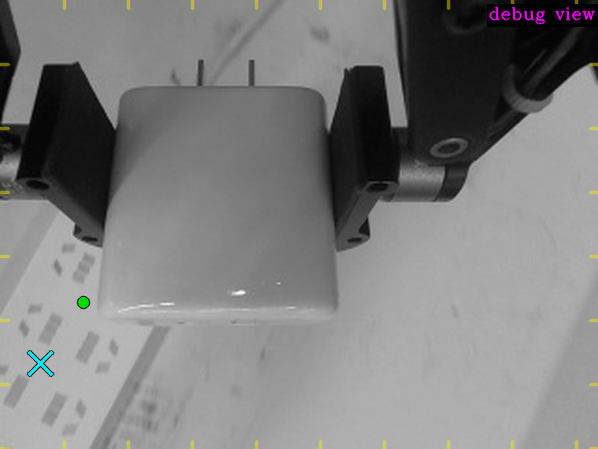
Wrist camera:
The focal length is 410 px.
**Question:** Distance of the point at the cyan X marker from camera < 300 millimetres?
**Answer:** Yes.

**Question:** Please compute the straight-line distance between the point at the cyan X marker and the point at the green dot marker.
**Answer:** About 46 millimetres.

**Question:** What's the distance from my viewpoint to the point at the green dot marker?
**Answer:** About 241 millimetres.

